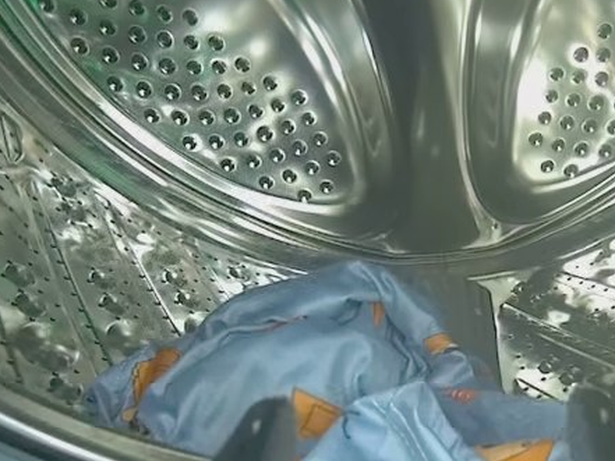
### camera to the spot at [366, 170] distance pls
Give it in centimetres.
46.4 cm.

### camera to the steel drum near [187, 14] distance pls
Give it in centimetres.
42.8 cm.

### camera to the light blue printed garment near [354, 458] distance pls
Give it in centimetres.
19.3 cm.

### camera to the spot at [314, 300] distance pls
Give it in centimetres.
31.6 cm.

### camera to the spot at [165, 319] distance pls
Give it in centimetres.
40.8 cm.

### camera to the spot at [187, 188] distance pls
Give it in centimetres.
48.1 cm.

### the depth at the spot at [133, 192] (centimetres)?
45.9 cm.

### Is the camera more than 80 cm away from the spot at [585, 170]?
No.

